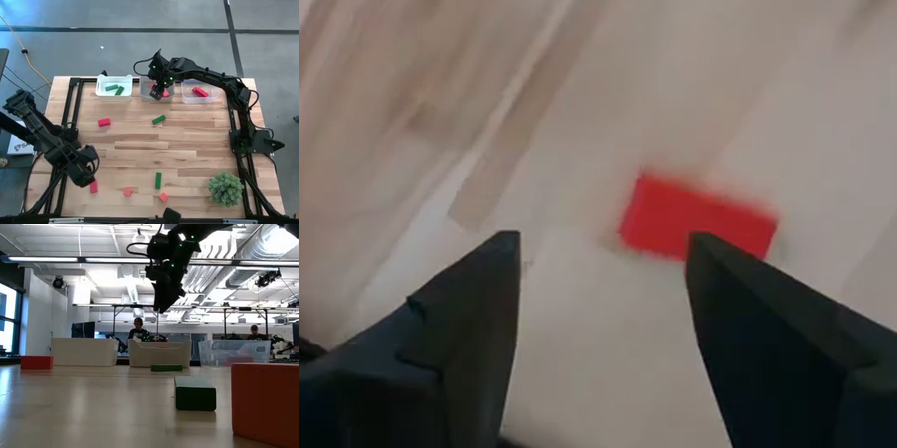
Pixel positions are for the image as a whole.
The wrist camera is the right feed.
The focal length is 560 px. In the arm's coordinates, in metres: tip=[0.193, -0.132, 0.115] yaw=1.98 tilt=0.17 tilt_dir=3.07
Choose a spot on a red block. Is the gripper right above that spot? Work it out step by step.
Red block: at (699, 217)
Going straight down, the gripper lands at: (563, 145)
Offset right in the image ≈ 0.059 m
Offset up in the image ≈ -0.031 m
Image right, in the arm's axes = (cos(yaw), sin(yaw)) = (cos(1.98), sin(1.98)) = (-0.398, 0.917)
Image up, in the arm's axes = (-sin(yaw), cos(yaw)) = (-0.917, -0.398)
Move = offset right × image right + offset up × image up = 0.059 × (-0.398, 0.917) + (-0.031) × (-0.917, -0.398) = (0.005, 0.066) m
New position = tip + move = (0.193, -0.132) + (0.005, 0.066) = (0.198, -0.066) m
Length of the move = √(0.005² + 0.066²) = 0.066 m
Lined up (within 0.02 m)? 0.066 ≥ 0.02, so no
